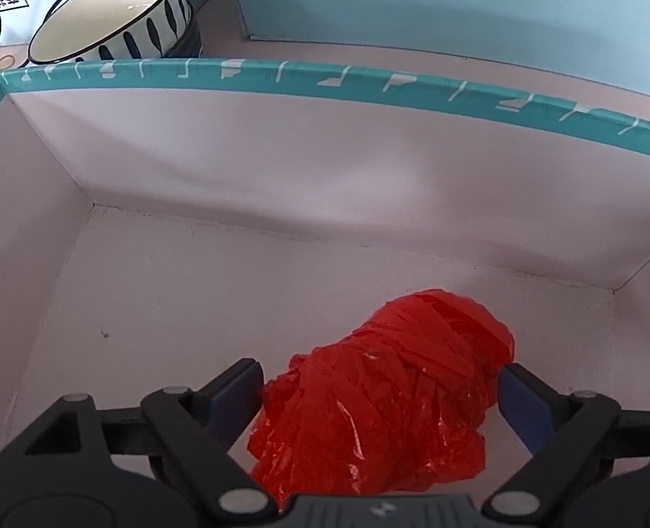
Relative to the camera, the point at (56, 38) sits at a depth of 25.6 cm.
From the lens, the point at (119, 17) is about 27.8 cm away.
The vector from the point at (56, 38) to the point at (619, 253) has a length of 36.3 cm.
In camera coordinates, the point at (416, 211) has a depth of 18.7 cm.
